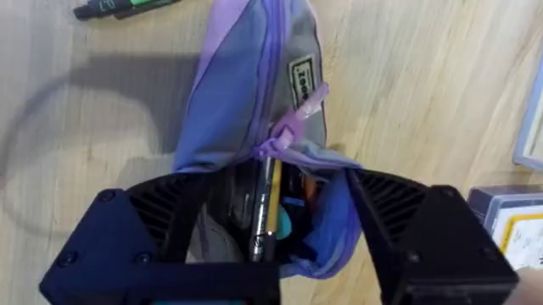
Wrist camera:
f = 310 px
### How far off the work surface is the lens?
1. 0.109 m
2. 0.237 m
2.

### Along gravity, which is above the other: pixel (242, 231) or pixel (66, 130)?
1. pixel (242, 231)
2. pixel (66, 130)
1.

